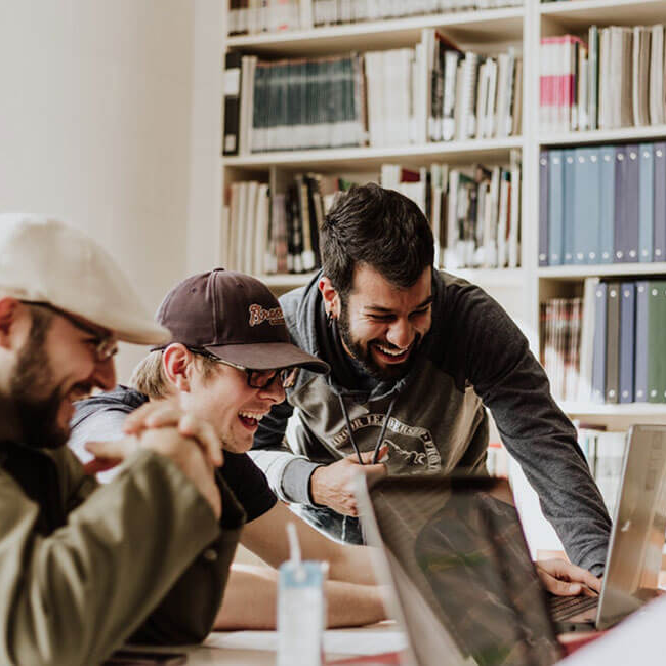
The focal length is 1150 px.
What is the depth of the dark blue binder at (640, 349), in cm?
327.9
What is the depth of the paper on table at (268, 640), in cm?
151.3
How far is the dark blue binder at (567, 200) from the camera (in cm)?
336.7
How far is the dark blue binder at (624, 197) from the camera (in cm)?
332.2
